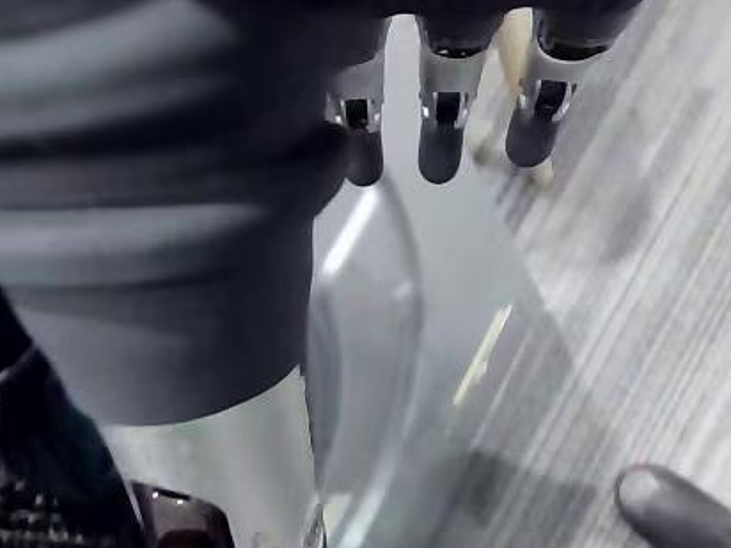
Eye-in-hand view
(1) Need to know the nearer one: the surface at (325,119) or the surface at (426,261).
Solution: surface at (325,119)
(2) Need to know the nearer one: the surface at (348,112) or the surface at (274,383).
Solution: surface at (274,383)
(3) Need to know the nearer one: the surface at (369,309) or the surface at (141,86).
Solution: surface at (141,86)
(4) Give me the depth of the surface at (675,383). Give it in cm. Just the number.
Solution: 51.2
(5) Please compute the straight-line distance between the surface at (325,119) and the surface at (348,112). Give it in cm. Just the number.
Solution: 8.3
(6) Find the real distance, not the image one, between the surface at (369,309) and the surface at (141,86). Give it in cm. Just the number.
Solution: 25.7
